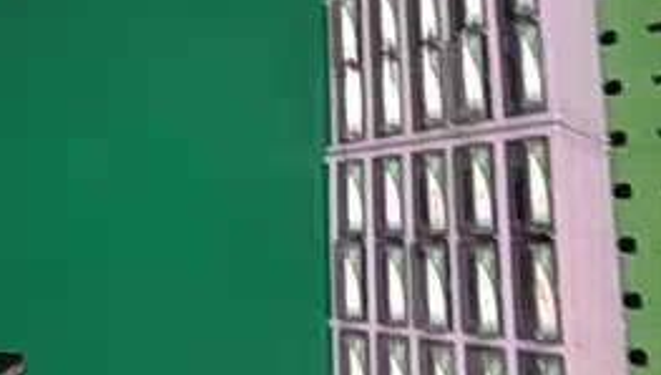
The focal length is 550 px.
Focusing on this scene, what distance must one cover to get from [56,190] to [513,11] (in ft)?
1.231

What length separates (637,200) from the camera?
523 millimetres

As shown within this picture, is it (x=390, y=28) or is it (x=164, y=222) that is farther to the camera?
(x=390, y=28)

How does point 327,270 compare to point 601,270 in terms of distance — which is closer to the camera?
point 601,270

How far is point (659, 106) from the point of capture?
516mm

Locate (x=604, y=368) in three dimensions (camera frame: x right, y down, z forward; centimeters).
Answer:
(22.1, 14.6, 46.5)

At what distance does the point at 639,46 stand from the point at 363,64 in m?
0.258

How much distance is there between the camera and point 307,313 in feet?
1.708

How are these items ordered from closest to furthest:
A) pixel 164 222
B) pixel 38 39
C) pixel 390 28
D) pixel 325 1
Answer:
pixel 38 39 → pixel 164 222 → pixel 390 28 → pixel 325 1

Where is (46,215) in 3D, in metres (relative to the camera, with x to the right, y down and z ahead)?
(-0.194, 0.019, 0.354)

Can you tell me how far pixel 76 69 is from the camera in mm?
376

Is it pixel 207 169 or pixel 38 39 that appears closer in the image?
pixel 38 39

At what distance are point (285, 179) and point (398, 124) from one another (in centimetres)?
11.7

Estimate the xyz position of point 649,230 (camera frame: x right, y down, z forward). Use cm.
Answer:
(28.6, 3.8, 51.6)

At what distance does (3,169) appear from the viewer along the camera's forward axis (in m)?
0.336

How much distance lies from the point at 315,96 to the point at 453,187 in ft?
0.568

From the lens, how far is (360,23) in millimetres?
542

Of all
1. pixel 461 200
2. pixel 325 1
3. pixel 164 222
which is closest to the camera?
pixel 164 222

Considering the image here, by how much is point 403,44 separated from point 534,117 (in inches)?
5.59

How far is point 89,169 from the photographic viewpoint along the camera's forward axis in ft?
1.242

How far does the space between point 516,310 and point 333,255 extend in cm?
17.6

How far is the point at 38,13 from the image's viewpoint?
14.09 inches

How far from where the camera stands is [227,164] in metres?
0.469
